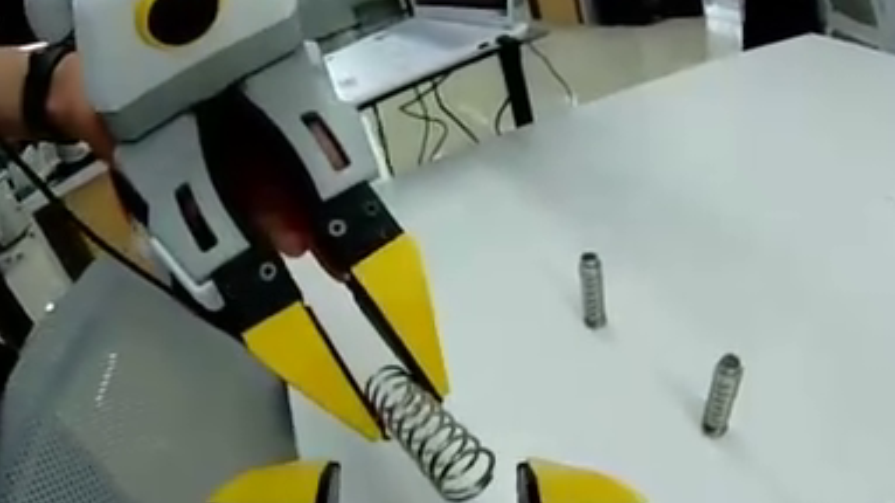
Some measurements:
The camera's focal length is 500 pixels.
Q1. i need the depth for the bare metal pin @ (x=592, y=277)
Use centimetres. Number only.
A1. 30.5

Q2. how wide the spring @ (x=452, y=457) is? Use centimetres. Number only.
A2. 1.5

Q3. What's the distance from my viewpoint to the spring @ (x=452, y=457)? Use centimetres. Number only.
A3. 11.5

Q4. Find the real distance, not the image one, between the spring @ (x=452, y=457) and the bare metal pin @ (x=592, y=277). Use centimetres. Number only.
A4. 21.9

